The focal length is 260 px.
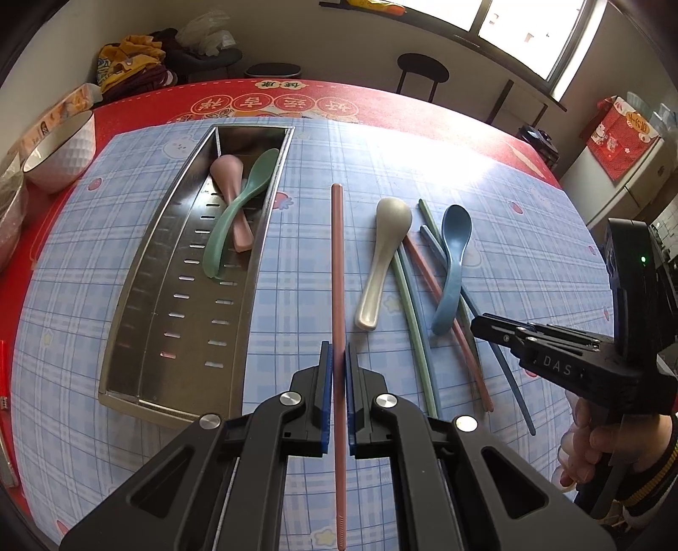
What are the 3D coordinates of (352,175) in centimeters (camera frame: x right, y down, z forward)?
(1.8, -12.0, 27.6)

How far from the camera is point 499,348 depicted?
0.668 feet

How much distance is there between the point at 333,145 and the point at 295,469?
0.34 meters

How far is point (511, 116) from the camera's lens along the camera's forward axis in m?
1.05

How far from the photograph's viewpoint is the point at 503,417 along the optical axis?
0.17 m

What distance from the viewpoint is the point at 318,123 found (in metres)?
0.33

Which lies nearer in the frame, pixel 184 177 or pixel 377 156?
pixel 184 177

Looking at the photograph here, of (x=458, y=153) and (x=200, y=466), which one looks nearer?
(x=200, y=466)

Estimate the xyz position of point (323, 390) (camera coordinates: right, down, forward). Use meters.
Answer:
(-0.005, 0.038, 0.086)

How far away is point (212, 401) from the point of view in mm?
147

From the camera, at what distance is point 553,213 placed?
36.0cm

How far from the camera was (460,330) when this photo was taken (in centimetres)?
19.8

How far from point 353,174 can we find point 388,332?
0.593ft

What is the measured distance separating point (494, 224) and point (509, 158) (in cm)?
28.7

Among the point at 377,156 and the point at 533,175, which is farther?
the point at 533,175

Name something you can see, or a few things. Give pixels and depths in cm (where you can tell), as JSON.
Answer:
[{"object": "green spoon", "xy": [237, 204], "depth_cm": 20.3}, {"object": "white bowl", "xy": [59, 153]}, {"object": "steel tray", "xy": [140, 335], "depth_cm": 14.5}, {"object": "stool", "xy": [423, 66], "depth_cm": 81.7}, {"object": "pink chopstick", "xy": [338, 263], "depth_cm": 13.4}]

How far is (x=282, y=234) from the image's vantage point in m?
0.22

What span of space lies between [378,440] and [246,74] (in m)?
1.16
